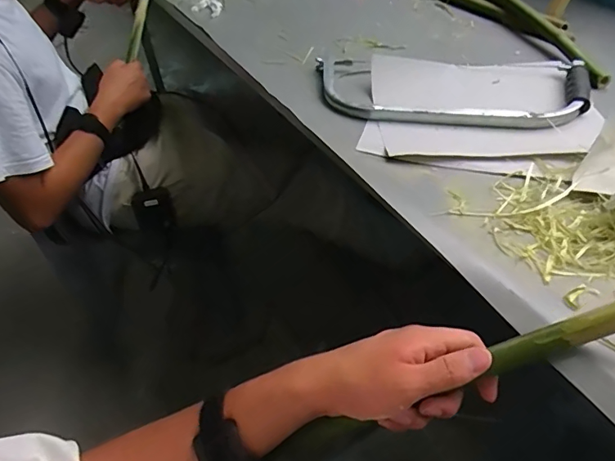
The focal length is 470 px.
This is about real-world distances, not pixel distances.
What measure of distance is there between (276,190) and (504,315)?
758mm

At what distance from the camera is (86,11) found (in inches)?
38.12

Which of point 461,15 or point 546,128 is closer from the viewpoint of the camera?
point 546,128

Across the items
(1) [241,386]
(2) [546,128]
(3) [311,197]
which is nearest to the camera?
(1) [241,386]

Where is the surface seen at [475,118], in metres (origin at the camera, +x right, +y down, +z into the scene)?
(0.206, -0.137, 0.579)

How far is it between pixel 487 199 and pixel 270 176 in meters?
0.69

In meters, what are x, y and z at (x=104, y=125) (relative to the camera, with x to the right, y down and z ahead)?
(-0.353, -0.182, 0.822)

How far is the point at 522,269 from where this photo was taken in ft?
1.32

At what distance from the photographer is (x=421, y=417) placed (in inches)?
14.27

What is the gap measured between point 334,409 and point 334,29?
0.70 meters

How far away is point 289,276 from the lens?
1.41 meters

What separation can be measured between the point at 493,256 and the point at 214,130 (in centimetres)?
80.5

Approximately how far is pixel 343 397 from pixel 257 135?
2.827ft

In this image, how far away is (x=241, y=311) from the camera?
145.0 cm

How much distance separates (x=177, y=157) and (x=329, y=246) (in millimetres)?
521

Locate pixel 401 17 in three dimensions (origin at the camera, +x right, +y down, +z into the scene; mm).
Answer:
(170, -383, 851)

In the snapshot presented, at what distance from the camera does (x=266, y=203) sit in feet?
3.46

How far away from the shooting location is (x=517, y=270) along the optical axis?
402 millimetres

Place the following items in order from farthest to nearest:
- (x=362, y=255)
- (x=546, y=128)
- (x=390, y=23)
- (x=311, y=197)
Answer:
(x=362, y=255) > (x=311, y=197) > (x=390, y=23) > (x=546, y=128)

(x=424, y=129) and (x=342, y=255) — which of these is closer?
(x=424, y=129)

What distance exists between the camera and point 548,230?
44.1 cm

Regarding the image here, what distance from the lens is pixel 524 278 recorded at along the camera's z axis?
0.40 m

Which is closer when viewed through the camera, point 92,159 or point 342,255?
point 92,159
